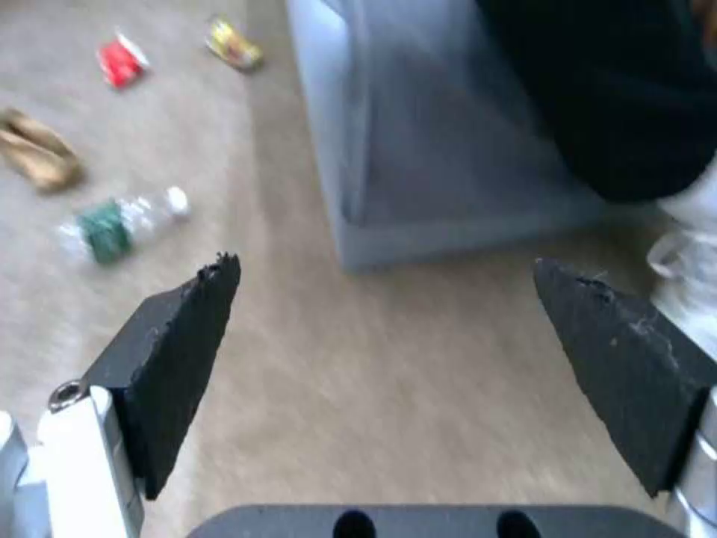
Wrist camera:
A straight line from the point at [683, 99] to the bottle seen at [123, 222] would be 69.3 centimetres long.
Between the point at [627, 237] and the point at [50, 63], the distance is 136.3 centimetres.
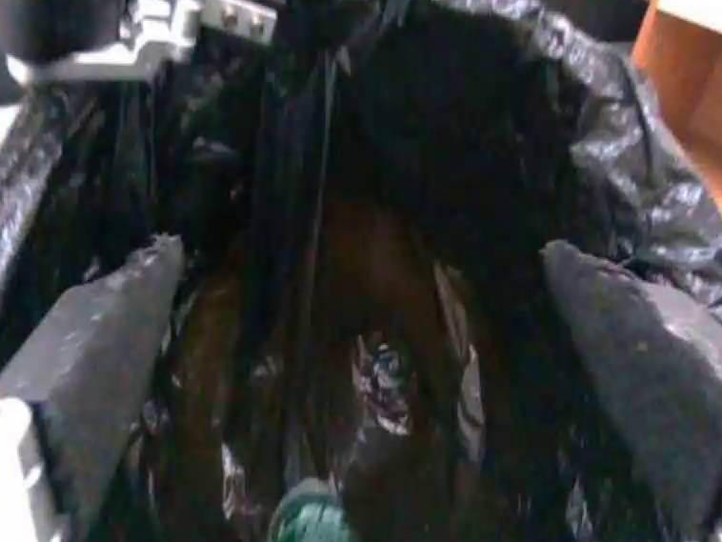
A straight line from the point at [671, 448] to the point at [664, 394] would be 0.7 centimetres long.
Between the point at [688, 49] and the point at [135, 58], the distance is 116.2 centimetres.
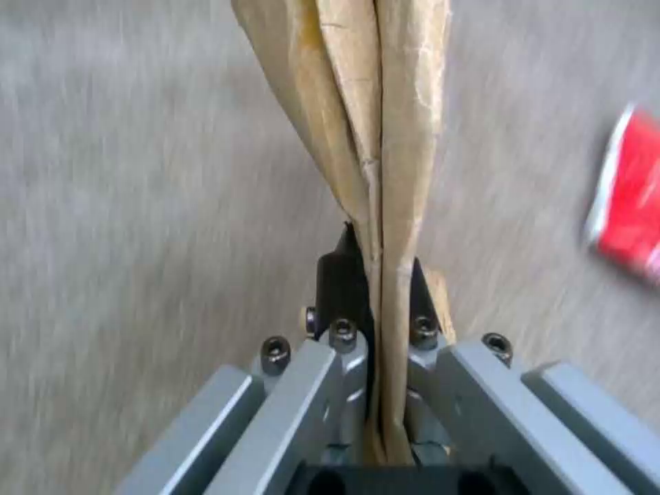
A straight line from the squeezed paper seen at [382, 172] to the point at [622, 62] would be 44.0 centimetres long.
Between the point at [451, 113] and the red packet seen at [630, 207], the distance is 13.9 centimetres.
